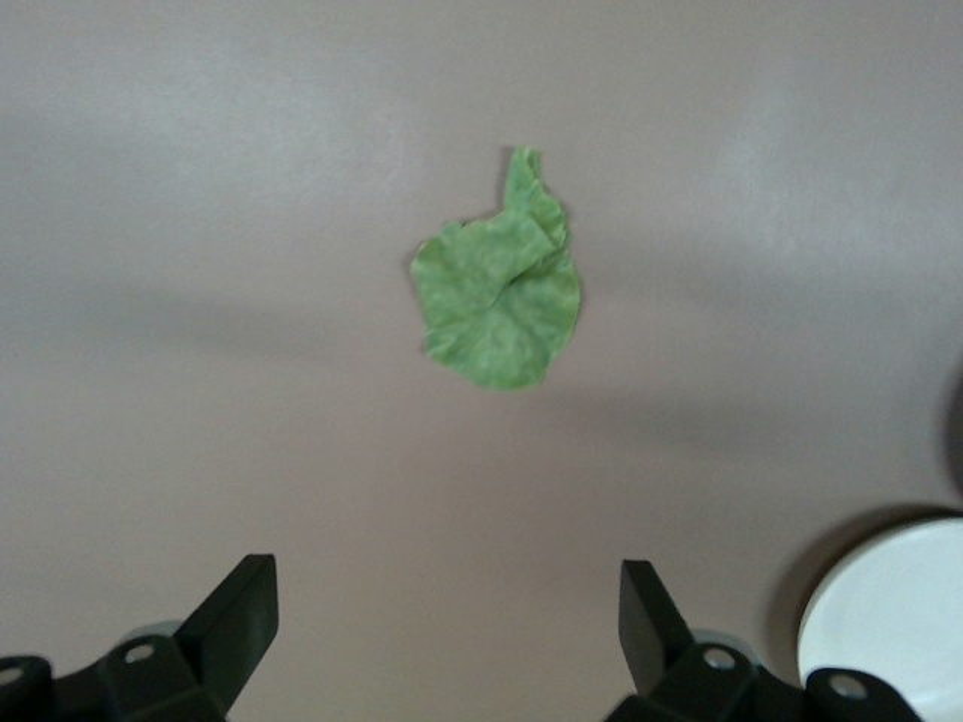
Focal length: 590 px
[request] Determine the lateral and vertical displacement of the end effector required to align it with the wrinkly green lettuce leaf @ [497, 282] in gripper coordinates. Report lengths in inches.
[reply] Right 0.7 inches and up 3.8 inches.
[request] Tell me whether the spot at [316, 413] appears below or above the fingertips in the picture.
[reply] Above.
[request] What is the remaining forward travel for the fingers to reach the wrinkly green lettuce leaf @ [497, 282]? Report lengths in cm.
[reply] ~21.0 centimetres.
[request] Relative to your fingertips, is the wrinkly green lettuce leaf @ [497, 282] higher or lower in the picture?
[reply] Higher.
